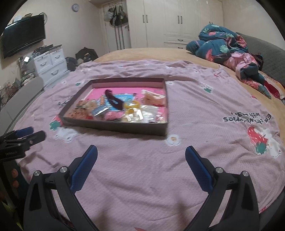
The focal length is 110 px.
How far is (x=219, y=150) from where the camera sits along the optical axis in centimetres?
17.7

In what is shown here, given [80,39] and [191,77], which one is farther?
[80,39]

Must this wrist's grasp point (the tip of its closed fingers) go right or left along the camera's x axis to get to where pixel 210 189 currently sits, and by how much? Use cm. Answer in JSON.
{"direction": "right", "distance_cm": 4.7}

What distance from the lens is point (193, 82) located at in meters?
0.389

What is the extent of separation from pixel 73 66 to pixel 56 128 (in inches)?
64.09

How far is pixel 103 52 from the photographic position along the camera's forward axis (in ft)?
9.334

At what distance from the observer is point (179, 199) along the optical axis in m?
0.125

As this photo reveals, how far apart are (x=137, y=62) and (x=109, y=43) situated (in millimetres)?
3030

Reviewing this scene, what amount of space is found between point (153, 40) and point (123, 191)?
2791 mm

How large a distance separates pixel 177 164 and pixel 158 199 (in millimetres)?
71

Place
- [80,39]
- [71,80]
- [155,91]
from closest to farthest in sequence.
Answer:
[155,91] < [71,80] < [80,39]

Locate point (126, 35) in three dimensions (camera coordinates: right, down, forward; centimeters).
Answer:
(-43.1, -235.4, 252.4)

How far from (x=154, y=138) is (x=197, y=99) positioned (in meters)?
0.202

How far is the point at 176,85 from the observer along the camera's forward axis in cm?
39.7

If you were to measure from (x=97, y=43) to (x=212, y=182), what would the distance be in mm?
3432

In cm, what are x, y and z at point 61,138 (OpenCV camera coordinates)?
(-21.2, 5.7, 23.0)

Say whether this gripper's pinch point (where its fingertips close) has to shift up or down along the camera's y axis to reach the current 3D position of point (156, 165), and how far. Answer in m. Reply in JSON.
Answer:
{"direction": "down", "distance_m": 0.050}

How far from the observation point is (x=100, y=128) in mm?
251

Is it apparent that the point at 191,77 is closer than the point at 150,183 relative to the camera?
No

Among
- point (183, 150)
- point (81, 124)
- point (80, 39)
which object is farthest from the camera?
point (80, 39)

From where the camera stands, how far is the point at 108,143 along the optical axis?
0.723 feet

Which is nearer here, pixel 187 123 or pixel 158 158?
pixel 158 158

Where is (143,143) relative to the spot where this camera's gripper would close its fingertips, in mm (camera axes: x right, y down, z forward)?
(2, 19, 91)

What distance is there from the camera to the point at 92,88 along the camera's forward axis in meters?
0.428

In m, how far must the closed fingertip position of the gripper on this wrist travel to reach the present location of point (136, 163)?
0.075

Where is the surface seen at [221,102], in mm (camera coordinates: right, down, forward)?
(269, -51, 297)

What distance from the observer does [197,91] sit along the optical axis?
34.3cm
